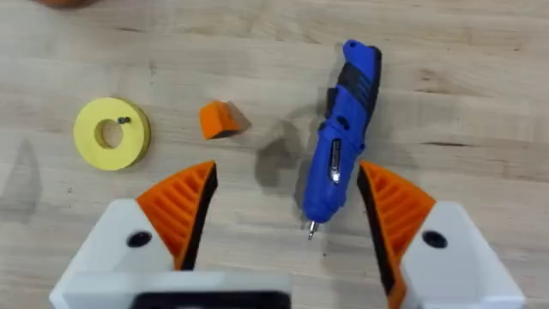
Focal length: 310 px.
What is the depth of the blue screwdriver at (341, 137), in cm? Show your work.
True size ~ 20.3 cm
Edges: (321, 223), (364, 44)
Size in pixels = sqrt((364 - 321)**2 + (223 - 44)**2) = 184 px
Distance from the camera = focal length * true size / size in pixels = 310 * 20.3 / 184 = 34.2 cm
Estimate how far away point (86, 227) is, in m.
0.414
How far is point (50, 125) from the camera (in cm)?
40.5
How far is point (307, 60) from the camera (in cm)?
37.9
